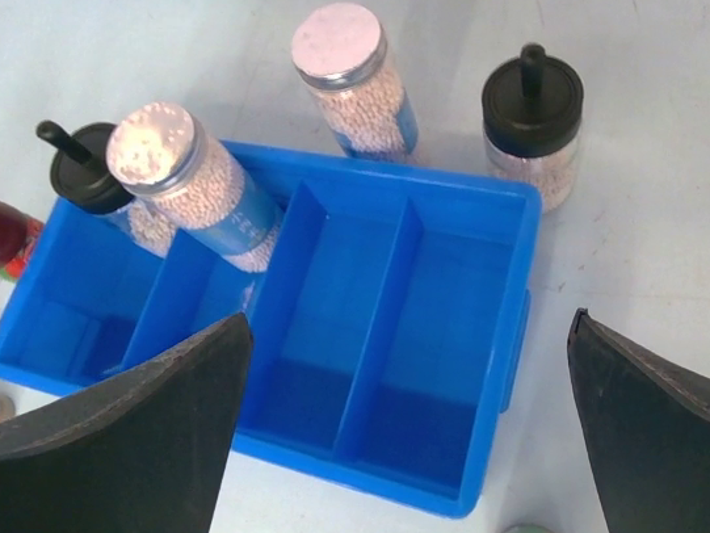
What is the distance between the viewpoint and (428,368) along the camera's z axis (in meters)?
0.40

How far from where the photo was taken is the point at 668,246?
1.259ft

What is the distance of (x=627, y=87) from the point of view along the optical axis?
0.43 metres

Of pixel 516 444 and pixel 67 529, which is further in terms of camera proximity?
pixel 516 444

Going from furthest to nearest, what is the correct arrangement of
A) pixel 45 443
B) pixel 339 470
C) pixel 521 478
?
pixel 521 478, pixel 339 470, pixel 45 443

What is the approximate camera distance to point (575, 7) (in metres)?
0.47

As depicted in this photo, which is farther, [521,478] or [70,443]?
[521,478]

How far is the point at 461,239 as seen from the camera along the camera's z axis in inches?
16.72

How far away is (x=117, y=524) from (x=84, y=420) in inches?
0.64

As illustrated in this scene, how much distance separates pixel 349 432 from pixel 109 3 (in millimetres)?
546

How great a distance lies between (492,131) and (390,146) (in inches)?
3.18

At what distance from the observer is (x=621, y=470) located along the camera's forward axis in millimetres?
107

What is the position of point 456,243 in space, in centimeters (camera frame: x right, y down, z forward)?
(7.7, -1.7, 42.5)

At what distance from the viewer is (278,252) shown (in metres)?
0.41

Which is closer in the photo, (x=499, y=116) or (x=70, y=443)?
(x=70, y=443)

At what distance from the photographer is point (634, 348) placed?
0.363 ft

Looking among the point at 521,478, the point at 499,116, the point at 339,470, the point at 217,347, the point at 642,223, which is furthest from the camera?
the point at 642,223

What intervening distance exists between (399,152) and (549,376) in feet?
0.62

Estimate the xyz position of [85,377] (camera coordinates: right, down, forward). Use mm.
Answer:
(-214, 89, 475)

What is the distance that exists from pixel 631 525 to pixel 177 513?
0.09m

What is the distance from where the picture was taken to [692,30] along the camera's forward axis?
17.07 inches

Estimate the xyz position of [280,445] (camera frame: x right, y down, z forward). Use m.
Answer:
(-0.043, 0.105, 0.338)

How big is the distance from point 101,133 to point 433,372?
286 mm
